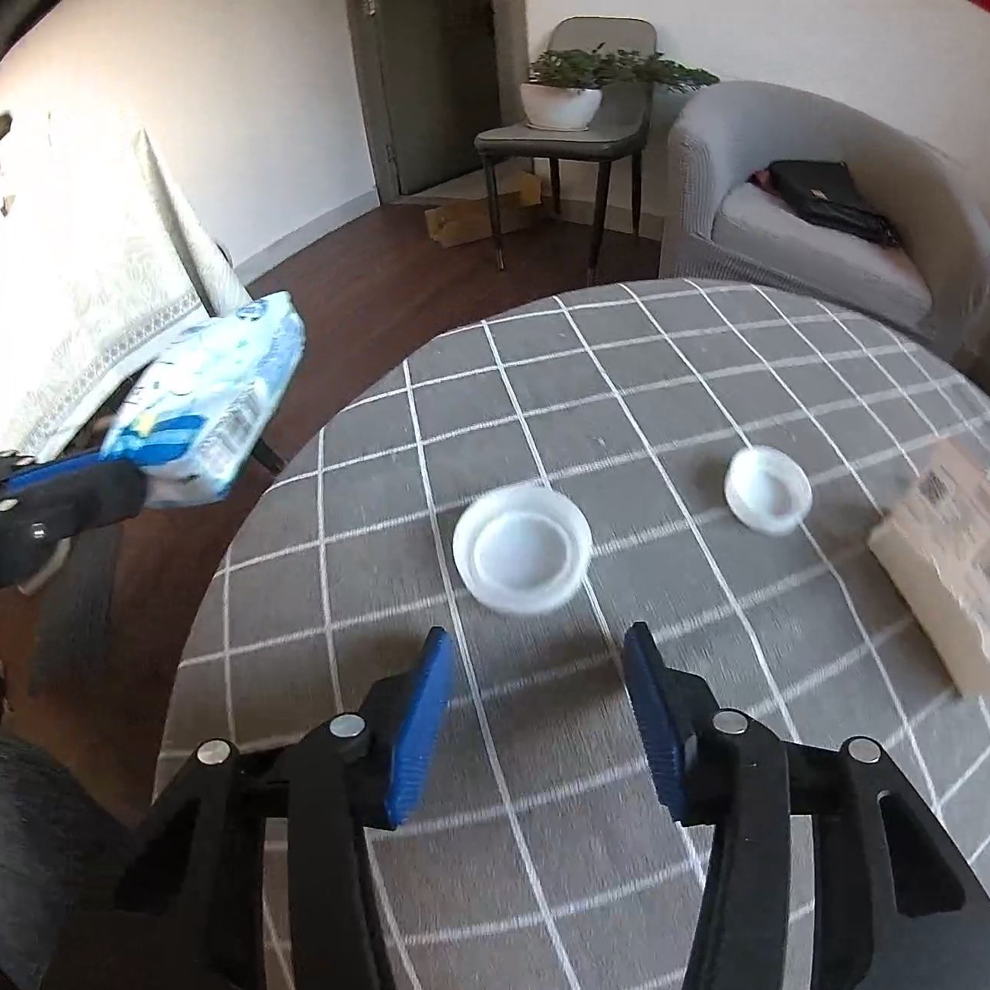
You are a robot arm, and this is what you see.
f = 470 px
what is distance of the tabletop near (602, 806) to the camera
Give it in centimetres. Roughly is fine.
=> 10 centimetres
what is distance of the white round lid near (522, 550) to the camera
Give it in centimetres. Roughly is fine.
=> 14 centimetres
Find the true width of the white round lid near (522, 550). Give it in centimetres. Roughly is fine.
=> 4 centimetres
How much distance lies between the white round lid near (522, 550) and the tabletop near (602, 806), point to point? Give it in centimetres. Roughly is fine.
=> 8 centimetres
